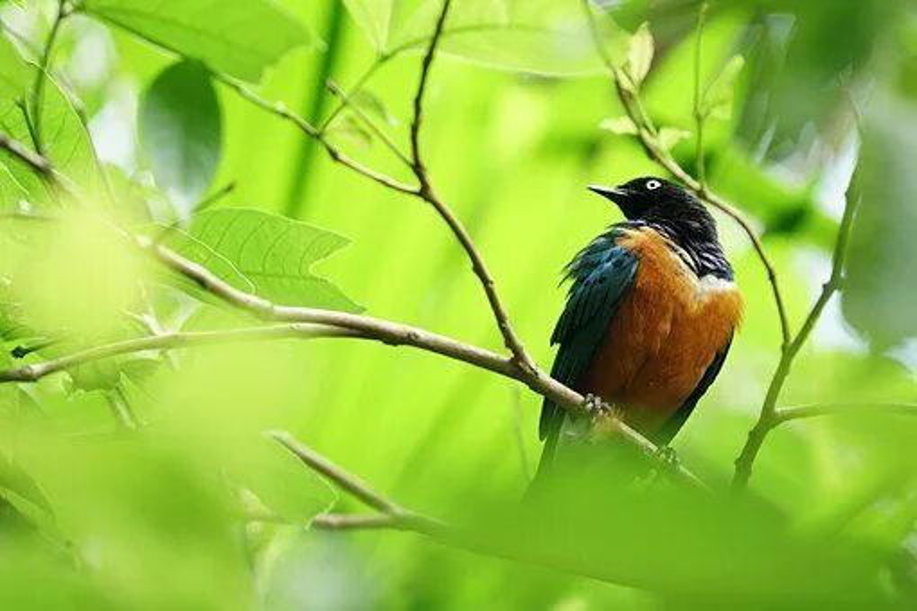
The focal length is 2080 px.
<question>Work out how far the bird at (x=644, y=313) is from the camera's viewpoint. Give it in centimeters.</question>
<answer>90.9 cm</answer>
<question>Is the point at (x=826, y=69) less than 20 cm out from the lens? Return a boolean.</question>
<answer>false</answer>
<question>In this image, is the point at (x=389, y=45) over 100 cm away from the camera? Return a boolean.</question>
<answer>false</answer>
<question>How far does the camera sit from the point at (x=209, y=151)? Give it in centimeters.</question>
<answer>58.6 cm</answer>
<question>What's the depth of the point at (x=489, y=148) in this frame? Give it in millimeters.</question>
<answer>947 mm</answer>
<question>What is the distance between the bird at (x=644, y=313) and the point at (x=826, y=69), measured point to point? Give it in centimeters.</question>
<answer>50.8 cm</answer>
